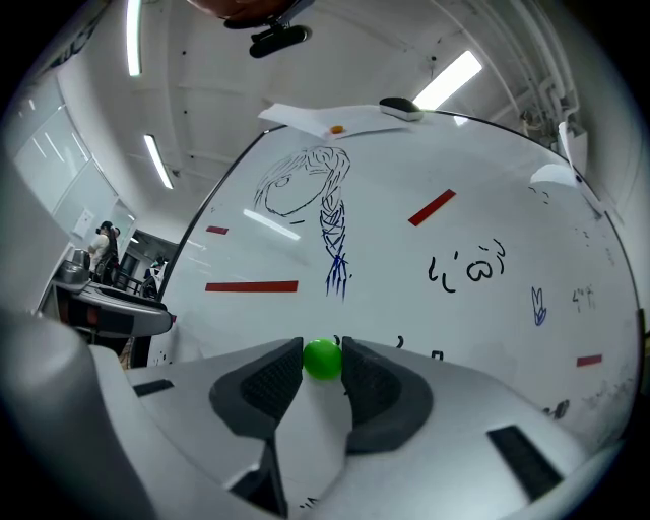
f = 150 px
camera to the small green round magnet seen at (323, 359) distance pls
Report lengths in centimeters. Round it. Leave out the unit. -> 10
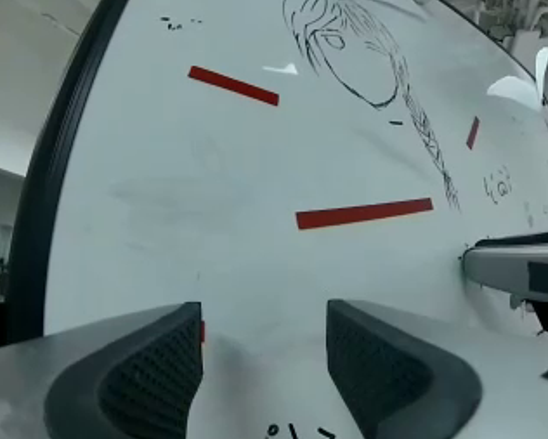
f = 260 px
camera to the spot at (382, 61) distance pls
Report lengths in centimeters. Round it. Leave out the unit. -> 23
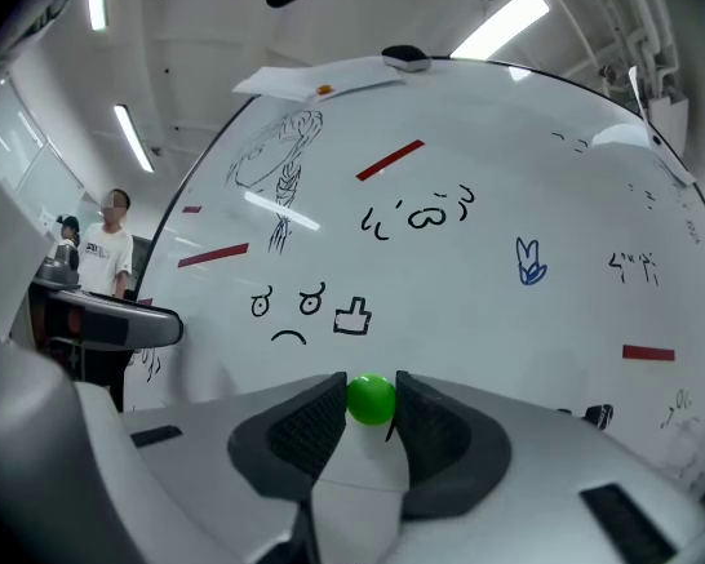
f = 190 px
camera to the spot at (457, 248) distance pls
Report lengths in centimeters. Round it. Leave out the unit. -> 12
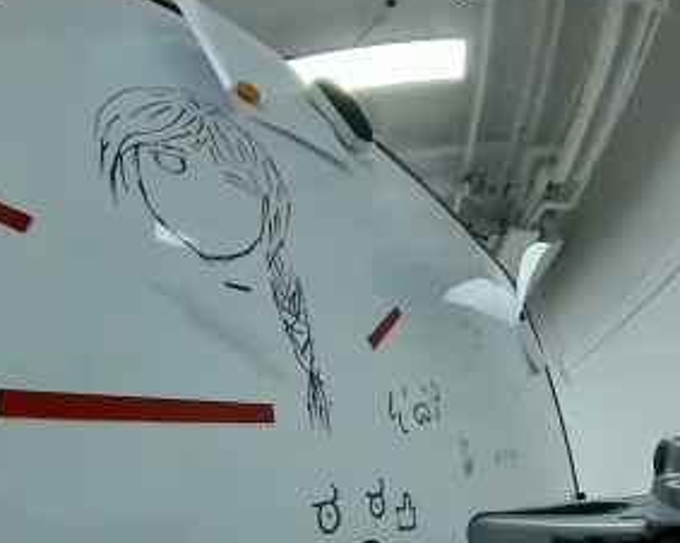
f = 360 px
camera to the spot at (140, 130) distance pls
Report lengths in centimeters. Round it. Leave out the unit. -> 22
